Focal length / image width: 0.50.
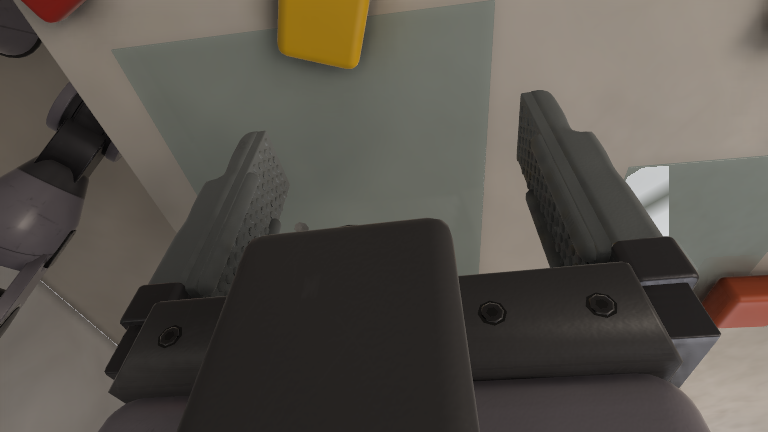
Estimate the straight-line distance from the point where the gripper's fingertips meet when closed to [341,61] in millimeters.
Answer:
84

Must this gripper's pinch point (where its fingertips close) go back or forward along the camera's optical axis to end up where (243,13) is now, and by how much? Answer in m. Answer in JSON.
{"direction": "forward", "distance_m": 0.060}

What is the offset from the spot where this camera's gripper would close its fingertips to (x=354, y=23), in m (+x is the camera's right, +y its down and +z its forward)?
(-0.019, -0.069, 0.044)

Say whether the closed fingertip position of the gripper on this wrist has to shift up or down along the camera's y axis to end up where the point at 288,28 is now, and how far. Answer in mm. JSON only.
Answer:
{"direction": "up", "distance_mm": 67}

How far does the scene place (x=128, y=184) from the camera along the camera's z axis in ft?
4.171

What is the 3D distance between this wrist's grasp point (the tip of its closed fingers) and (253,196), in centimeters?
5.7

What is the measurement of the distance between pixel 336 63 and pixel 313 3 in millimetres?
31

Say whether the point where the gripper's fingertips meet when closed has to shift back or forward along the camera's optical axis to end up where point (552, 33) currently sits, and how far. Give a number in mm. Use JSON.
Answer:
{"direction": "forward", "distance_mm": 63}

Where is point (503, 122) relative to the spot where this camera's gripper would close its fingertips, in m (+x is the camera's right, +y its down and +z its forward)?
(0.074, -0.032, 0.102)

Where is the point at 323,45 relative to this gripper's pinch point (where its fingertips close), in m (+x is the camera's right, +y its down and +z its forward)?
(-0.036, -0.061, 0.051)

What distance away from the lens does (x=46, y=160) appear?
569 millimetres

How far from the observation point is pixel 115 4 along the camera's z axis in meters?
0.214

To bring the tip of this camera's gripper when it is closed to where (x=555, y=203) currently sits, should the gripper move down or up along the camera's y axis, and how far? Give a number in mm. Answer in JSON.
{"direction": "down", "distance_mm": 26}

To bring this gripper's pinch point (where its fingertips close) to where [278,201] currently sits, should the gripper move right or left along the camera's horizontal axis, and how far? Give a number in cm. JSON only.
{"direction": "left", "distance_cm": 4.5}

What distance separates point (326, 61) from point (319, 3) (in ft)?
0.095

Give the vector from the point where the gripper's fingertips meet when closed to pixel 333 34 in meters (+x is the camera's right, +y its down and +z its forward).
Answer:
(-0.030, -0.065, 0.048)

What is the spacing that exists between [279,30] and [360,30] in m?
0.042

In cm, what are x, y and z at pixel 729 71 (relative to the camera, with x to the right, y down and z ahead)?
(20.3, -8.5, 23.1)

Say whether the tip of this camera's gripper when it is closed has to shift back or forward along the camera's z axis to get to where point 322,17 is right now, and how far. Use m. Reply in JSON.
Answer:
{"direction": "forward", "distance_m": 0.042}

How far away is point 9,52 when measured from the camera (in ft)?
2.662
